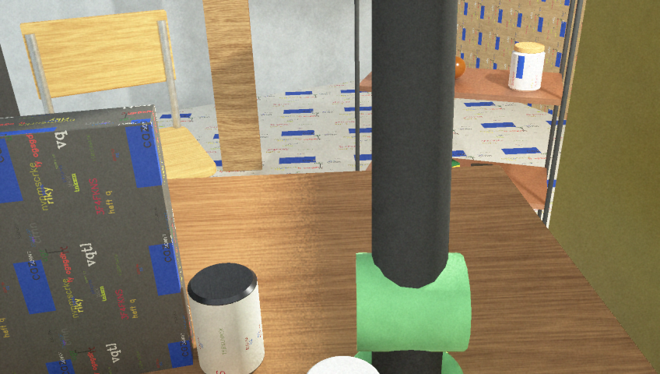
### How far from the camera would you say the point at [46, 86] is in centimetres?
Roughly 172.9 cm.

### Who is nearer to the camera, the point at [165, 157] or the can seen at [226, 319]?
The can seen at [226, 319].

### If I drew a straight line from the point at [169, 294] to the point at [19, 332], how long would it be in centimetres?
Roughly 15.4 cm.

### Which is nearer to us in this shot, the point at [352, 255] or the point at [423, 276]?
The point at [423, 276].

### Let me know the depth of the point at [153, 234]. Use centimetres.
Roughly 56.8 cm.

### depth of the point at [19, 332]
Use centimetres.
Roughly 58.3 cm.

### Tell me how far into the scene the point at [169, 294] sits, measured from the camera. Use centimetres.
Roughly 60.2 cm.

